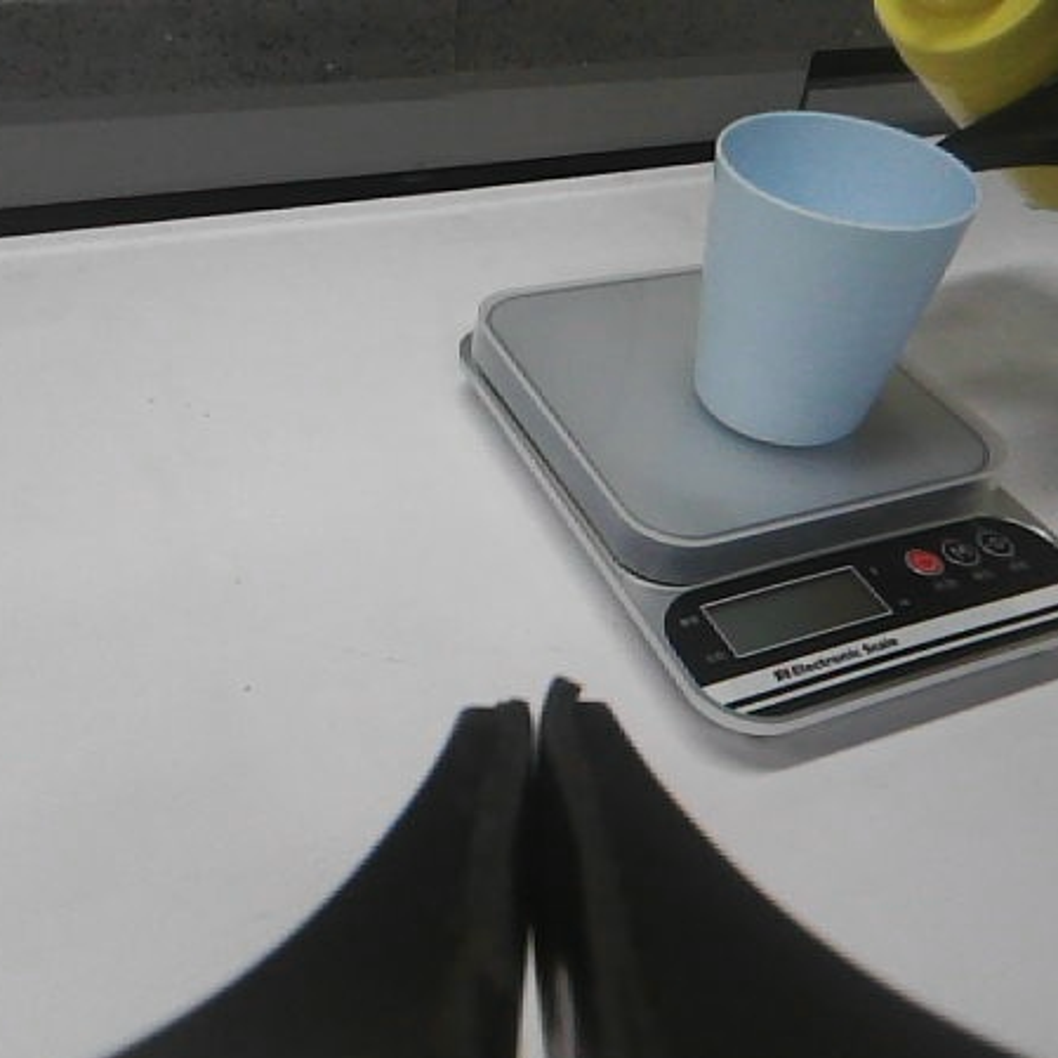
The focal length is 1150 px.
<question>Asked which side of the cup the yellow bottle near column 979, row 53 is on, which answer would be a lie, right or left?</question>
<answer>left</answer>
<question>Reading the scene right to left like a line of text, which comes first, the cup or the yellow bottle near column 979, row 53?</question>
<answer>the yellow bottle</answer>
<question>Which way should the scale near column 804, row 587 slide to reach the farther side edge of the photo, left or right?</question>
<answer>left</answer>
